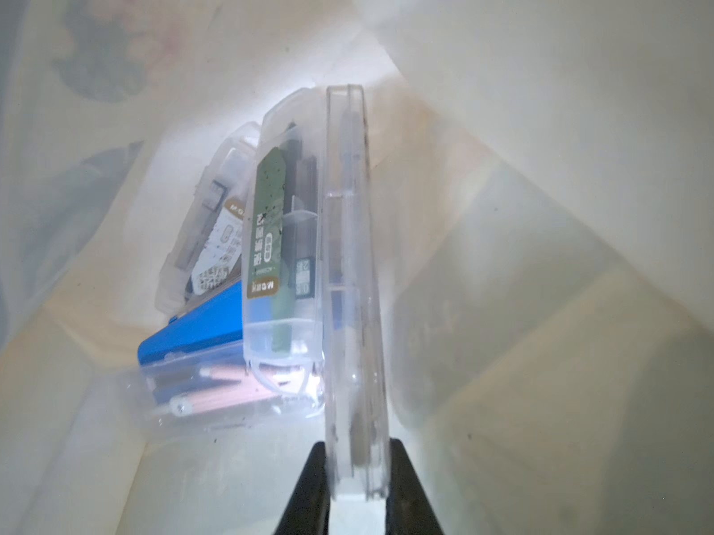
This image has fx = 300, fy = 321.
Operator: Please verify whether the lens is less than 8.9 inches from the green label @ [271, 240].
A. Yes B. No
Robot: A. Yes
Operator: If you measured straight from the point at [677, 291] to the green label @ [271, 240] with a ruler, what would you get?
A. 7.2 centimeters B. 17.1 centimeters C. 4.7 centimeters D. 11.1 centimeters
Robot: B. 17.1 centimeters
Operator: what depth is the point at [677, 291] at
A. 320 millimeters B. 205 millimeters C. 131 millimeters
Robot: C. 131 millimeters
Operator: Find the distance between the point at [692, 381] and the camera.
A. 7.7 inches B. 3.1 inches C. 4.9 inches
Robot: C. 4.9 inches
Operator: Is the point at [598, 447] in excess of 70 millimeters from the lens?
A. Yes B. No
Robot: A. Yes
